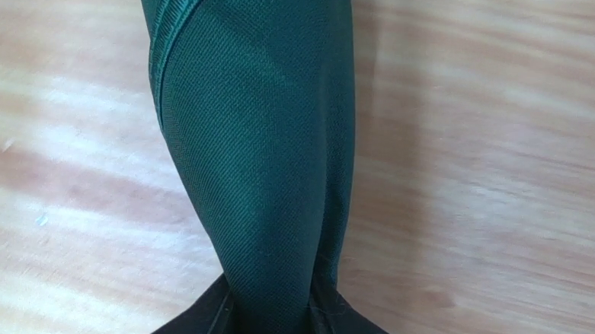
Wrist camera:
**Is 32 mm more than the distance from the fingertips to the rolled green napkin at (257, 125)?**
No.

